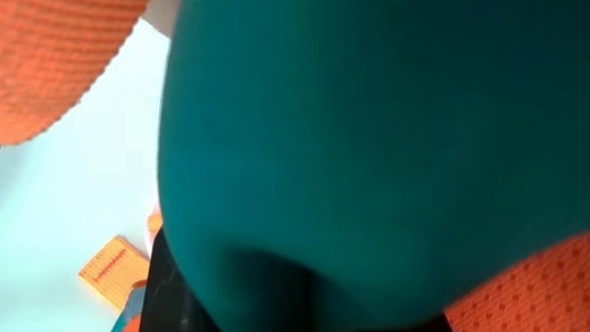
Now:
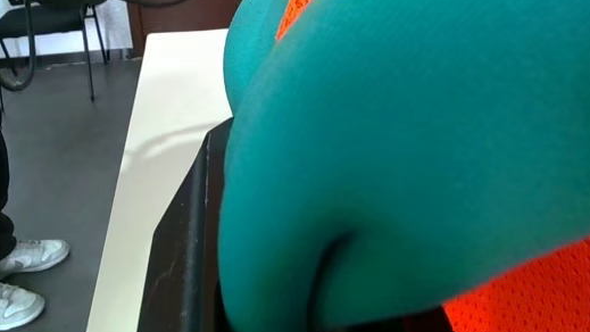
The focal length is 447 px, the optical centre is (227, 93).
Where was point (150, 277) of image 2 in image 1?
on the gripper
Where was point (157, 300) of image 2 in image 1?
on the gripper
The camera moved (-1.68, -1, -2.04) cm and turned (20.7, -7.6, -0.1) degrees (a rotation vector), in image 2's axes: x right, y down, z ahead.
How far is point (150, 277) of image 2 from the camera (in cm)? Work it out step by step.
Same point in image 1: it moves with the camera, so can't triangulate
Estimated depth ≈ 6.4 cm
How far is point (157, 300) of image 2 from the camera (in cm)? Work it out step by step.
Same point in image 1: it moves with the camera, so can't triangulate
Estimated depth ≈ 6.0 cm
